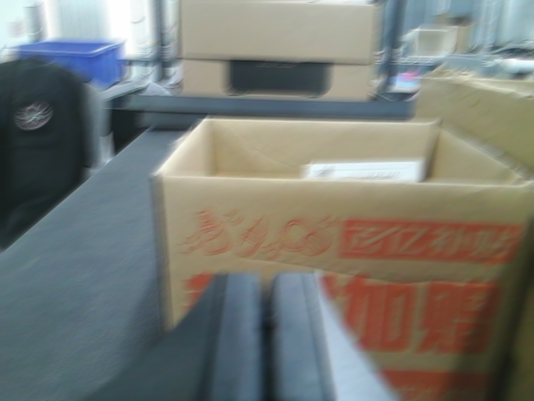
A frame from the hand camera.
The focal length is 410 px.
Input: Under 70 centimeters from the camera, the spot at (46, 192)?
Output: nope
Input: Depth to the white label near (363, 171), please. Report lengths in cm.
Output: 35
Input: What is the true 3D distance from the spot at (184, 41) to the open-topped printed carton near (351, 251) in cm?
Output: 88
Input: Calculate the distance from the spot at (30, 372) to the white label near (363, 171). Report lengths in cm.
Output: 30
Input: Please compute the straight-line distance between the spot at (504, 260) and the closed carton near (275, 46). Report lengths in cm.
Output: 84
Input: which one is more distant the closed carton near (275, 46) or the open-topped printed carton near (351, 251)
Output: closed carton
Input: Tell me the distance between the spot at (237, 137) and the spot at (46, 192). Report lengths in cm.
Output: 90
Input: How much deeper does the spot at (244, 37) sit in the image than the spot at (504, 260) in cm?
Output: 74
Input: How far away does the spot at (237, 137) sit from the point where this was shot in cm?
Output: 38
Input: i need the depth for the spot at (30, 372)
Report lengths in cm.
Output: 30
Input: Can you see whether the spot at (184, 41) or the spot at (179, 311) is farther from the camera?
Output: spot at (184, 41)
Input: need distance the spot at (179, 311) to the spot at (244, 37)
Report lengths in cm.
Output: 83
